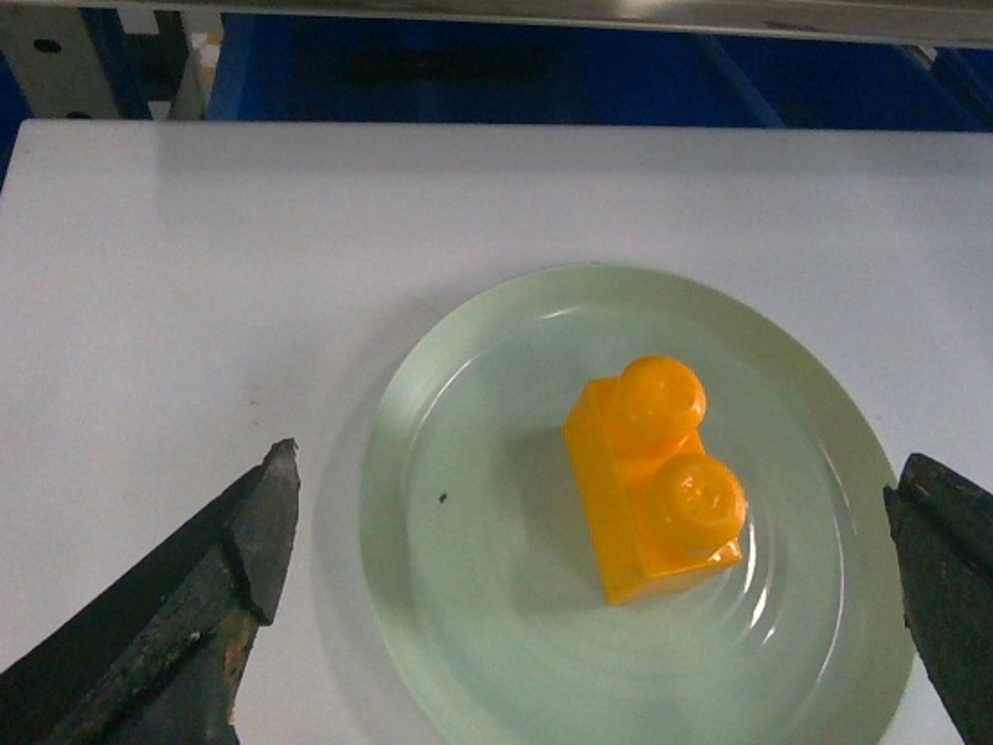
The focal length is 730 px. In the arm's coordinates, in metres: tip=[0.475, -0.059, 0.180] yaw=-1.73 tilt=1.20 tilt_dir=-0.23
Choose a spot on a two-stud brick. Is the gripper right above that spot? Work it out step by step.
Two-stud brick: at (655, 475)
Spot straight below the gripper: (495, 697)
Error right in the picture: about 0.040 m
Error up in the picture: about 0.048 m
Picture right, in the arm's axes = (cos(yaw), sin(yaw)) = (cos(-1.73), sin(-1.73)) = (-0.159, -0.987)
Picture up, in the arm's axes = (-sin(yaw), cos(yaw)) = (0.987, -0.159)
Move = error right * picture right + error up * picture up = 0.040 * (-0.159, -0.987) + 0.048 * (0.987, -0.159) = (0.041, -0.047) m
Goal = tip + move = (0.475, -0.059) + (0.041, -0.047) = (0.516, -0.106) m
Length of the move = sqrt(0.041^2 + (-0.047)^2) = 0.062 m
Lined up (within 0.02 m)? 0.062 >= 0.02, so no
